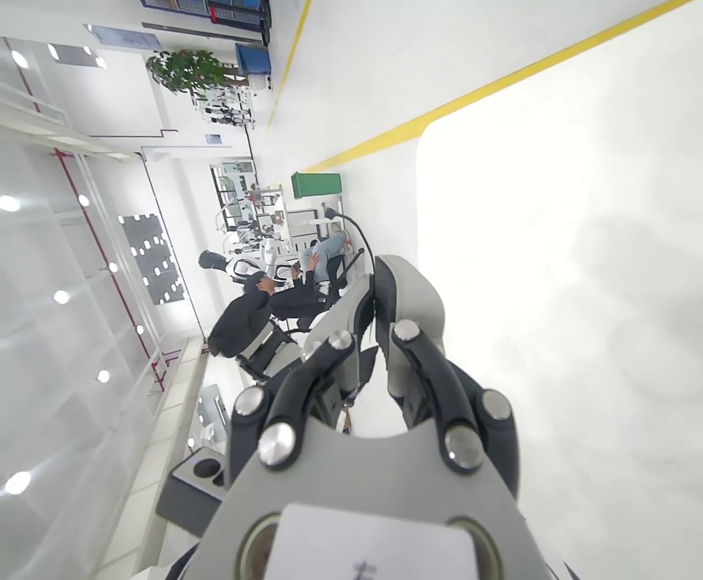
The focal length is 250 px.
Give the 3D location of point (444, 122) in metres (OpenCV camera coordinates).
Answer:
(0.108, -0.222, 0.364)

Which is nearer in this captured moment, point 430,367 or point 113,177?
point 430,367

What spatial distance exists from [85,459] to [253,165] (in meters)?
6.405

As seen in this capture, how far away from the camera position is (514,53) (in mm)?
885

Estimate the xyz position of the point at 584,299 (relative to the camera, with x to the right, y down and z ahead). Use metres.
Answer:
(0.216, 0.028, 0.249)

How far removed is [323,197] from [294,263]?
105.6cm

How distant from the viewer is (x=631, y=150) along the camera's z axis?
0.652 feet

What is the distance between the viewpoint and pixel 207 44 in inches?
141.59

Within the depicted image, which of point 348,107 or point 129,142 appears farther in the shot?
point 129,142

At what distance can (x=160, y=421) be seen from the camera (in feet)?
17.351

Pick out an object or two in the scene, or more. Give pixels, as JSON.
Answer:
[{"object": "held zip tie", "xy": [332, 213]}]

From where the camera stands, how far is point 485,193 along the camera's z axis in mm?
325

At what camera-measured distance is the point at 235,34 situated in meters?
3.596

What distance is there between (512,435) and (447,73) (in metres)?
1.507

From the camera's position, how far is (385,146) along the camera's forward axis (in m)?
1.742

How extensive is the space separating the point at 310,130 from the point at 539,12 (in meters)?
2.943

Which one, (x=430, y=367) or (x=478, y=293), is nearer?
(x=430, y=367)

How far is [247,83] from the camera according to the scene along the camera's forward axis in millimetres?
4337
